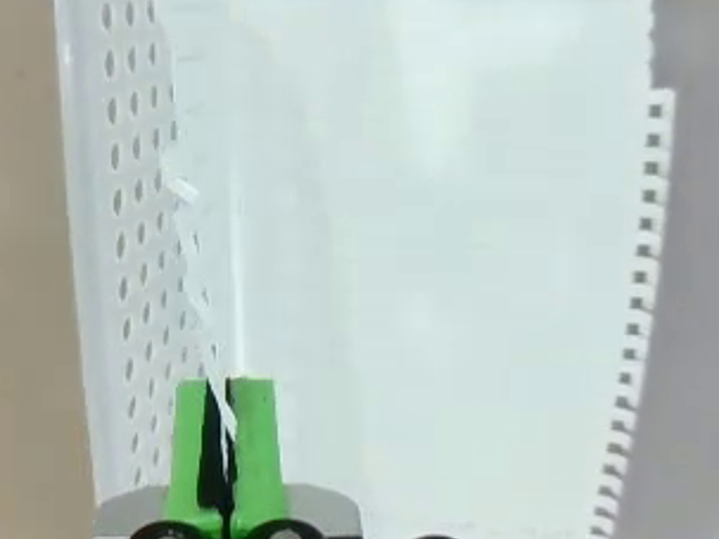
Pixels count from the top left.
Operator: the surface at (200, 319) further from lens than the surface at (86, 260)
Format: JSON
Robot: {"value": true}
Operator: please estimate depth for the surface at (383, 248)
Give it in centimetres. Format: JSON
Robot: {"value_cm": 26.9}
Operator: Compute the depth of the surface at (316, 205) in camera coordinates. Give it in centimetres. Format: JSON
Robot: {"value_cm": 26.8}
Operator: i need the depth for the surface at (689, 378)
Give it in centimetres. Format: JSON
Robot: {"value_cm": 26.7}
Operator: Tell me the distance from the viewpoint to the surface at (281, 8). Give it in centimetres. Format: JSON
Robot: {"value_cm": 25.0}
